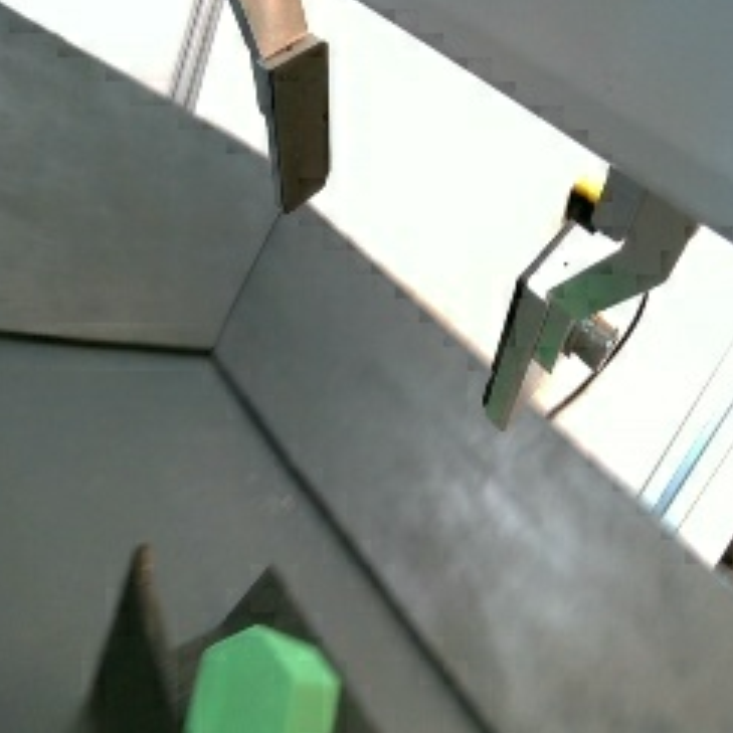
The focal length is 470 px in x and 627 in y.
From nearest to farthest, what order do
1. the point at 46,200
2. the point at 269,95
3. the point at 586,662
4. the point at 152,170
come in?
the point at 269,95 → the point at 586,662 → the point at 46,200 → the point at 152,170

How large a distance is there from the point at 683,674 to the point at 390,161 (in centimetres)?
54.4

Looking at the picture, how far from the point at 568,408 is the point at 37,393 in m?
0.512

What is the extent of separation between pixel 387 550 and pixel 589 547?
16.9 cm

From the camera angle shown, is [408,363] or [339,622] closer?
[339,622]

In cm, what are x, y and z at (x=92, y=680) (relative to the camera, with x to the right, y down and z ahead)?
(-13.5, 11.6, 22.8)

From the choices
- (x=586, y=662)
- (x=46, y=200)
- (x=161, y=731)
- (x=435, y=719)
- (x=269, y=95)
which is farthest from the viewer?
(x=46, y=200)

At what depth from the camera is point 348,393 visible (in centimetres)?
48.1

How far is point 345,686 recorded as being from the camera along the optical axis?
258 millimetres

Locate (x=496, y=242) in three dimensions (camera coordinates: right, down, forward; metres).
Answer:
(0.162, -0.116, 0.592)

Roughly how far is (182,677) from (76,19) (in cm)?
85.8

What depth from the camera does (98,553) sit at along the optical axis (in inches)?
10.99

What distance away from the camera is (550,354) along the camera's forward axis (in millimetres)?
110

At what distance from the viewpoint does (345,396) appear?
0.481m

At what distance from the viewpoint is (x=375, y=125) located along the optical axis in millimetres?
685

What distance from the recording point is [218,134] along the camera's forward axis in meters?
0.552

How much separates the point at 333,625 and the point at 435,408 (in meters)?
0.191

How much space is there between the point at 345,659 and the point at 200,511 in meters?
0.133

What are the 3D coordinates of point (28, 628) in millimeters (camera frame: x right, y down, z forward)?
(-167, 98, 229)

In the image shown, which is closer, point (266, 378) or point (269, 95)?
point (269, 95)

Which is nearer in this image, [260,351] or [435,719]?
[435,719]

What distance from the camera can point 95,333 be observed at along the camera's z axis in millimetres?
419

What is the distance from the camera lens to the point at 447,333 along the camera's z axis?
509mm
